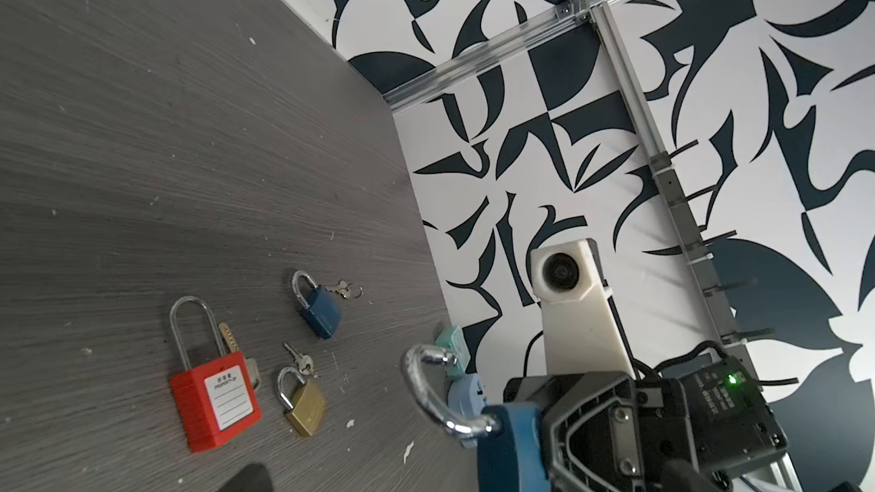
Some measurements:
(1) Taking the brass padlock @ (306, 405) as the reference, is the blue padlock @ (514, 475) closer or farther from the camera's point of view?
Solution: Closer.
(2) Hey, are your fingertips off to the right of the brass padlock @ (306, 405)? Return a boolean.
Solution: True
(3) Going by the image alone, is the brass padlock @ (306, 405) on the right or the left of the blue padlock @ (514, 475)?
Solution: Left.
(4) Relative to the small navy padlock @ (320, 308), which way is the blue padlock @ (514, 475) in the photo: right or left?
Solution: Right.
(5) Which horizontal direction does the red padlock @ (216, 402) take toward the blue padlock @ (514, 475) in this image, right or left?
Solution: Right.
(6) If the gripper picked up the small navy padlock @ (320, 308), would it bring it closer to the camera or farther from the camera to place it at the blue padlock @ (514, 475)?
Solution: Closer.
